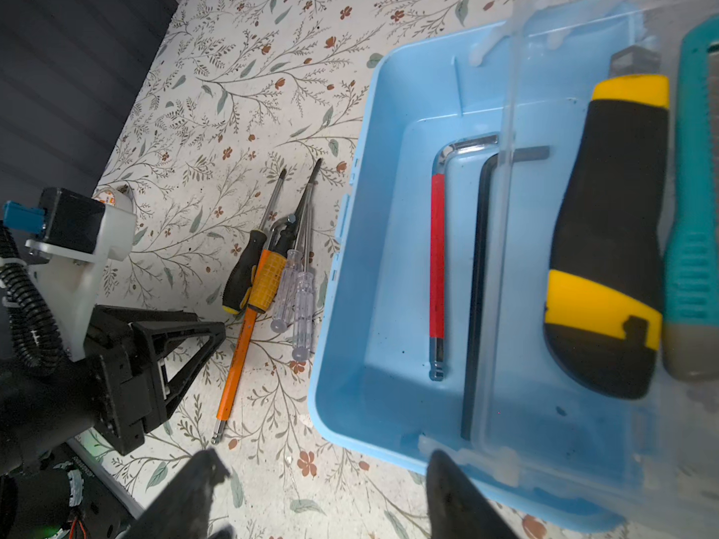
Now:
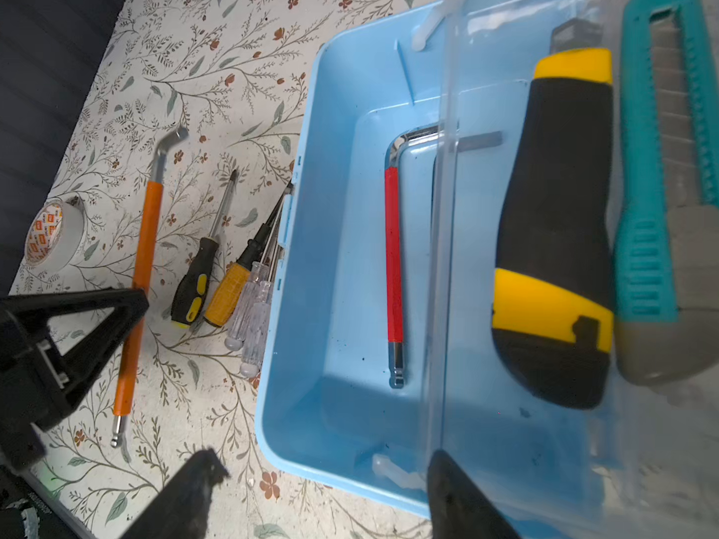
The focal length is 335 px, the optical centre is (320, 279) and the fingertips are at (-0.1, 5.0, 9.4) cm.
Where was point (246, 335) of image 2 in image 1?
[290, 323]
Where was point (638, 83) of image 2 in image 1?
[694, 108]
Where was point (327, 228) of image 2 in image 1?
[375, 229]
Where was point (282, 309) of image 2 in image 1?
[335, 302]
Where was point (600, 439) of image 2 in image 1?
[642, 430]
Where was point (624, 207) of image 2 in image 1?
[676, 221]
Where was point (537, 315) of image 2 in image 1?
[590, 313]
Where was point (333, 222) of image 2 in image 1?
[380, 223]
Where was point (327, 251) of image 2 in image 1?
[373, 250]
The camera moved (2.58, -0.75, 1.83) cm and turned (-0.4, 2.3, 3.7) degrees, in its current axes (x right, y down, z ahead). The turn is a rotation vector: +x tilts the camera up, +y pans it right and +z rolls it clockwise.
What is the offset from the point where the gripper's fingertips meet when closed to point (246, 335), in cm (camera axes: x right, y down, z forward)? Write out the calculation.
Same point in image 1: (290, 323)
Lens distortion: small
With the camera's turn undone = (290, 323) rotated by (0.4, -2.3, -3.7) degrees = (279, 323)
Parallax in x = 279 − 246 = 33 px
Pixels from centre = 279 − 320 = -41 px
Depth = (focal length × move right − pixels from centre × move ahead) / parallax = (335 × 2.58 − (-41) × 1.83) / 33 = (864.3 − (-75.03)) / 33 = 939.33 / 33 = 28.5 cm
Right of the camera ≈ -6.3 cm
Down from the camera ≈ 4.5 cm
From the fingertips = (right, down, depth) − fingertips = (-6.3, 4.5, 28.5) − (-0.1, 5.0, 9.4) = (-6.2, -0.5, 19.1) cm
Between the fingers? no
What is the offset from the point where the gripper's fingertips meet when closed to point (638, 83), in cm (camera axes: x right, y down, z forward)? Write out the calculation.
Same point in image 1: (694, 108)
Lens distortion: small, but non-square pixels can throw off triangulation
Depth by eye ≈ 13.6 cm
Right of the camera ≈ 13.0 cm
Down from the camera ≈ -7.5 cm
From the fingertips = (right, down, depth) − fingertips = (13.0, -7.5, 13.6) − (-0.1, 5.0, 9.4) = (13.1, -12.5, 4.2) cm
Between the fingers? no
